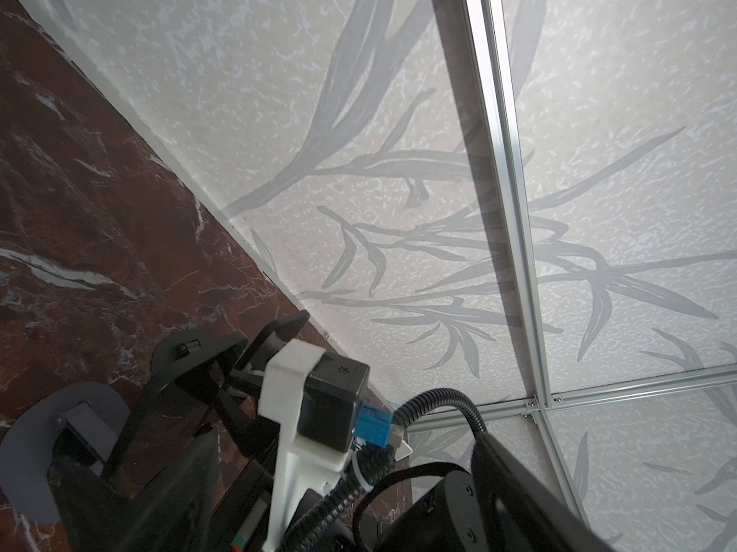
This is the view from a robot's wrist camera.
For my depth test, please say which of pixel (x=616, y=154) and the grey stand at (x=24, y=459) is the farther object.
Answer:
pixel (x=616, y=154)
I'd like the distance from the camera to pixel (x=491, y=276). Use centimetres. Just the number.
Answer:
58.5
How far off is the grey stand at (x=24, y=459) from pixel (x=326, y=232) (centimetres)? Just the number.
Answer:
40.1
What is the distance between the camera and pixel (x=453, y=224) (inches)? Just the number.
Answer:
20.0
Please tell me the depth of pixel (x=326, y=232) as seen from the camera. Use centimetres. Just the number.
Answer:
51.0
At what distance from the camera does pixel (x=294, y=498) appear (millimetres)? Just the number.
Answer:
157
